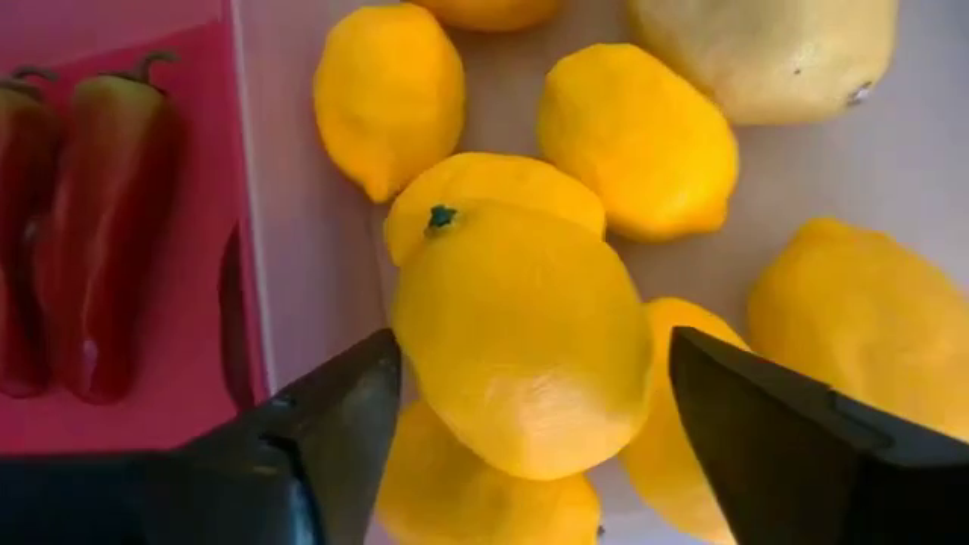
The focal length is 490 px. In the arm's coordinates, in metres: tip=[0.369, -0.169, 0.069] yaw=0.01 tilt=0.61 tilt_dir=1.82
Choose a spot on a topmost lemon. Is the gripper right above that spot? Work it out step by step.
Topmost lemon: pixel (523, 341)
Going straight down, the gripper lands at: (531, 354)
Offset right in the picture: about 0.001 m
Offset up in the picture: about 0.001 m
Picture right, in the arm's axes = (cos(yaw), sin(yaw)) = (cos(0.01), sin(0.01)) = (1.000, 0.010)
Picture up, in the arm's axes = (-sin(yaw), cos(yaw)) = (-0.010, 1.000)
Move = offset right * picture right + offset up * picture up = 0.001 * (1.000, 0.010) + 0.001 * (-0.010, 1.000) = (0.001, 0.001) m
Goal = tip + move = (0.369, -0.169) + (0.001, 0.001) = (0.370, -0.168) m
Distance to move = sqrt(0.001^2 + 0.001^2) = 0.001 m
Lined up (within 0.02 m)? 0.001 < 0.02, so yes
